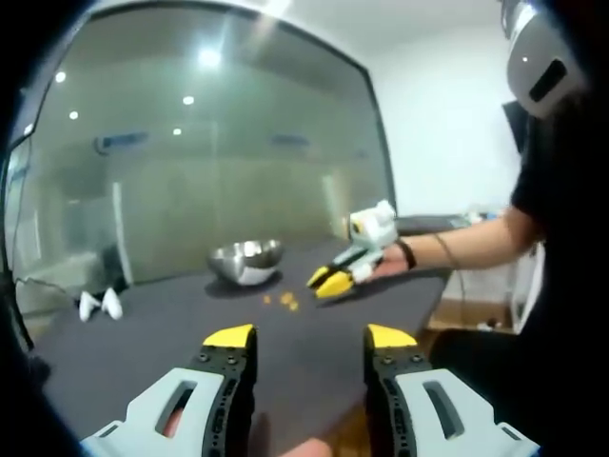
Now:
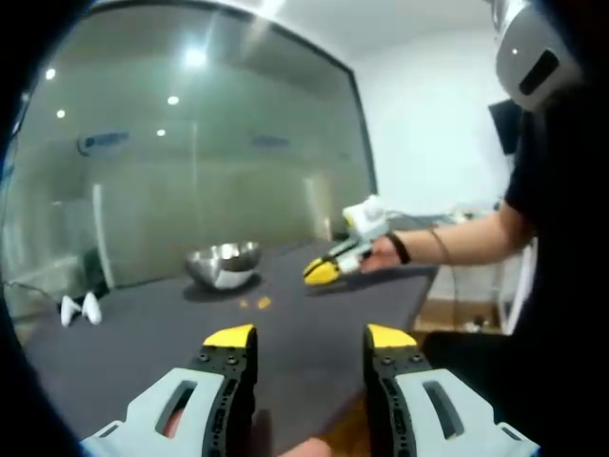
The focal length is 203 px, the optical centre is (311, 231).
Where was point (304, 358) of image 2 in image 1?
[328, 351]
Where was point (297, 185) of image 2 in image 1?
[316, 183]
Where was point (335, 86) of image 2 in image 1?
[350, 84]
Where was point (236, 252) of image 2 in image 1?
[258, 250]
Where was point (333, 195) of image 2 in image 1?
[351, 193]
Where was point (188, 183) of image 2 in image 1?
[208, 181]
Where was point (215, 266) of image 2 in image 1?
[239, 262]
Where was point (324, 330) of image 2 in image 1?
[347, 325]
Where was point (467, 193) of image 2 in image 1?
[483, 193]
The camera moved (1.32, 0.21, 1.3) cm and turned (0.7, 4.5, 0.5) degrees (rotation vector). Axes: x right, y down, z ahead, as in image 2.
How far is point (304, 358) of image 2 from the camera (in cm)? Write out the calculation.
Same point in image 1: (328, 351)
Lens distortion: too large to triangulate
Depth by eye ≈ 19.7 cm
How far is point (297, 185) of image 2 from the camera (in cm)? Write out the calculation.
Same point in image 1: (316, 183)
Lens distortion: small
Without the rotation = (316, 183) rotated by (-0.7, -4.5, -0.5) degrees = (300, 186)
Shift in x = 300 - 297 = 3 px, too small to triangulate
Depth by eye ≈ 106.5 cm
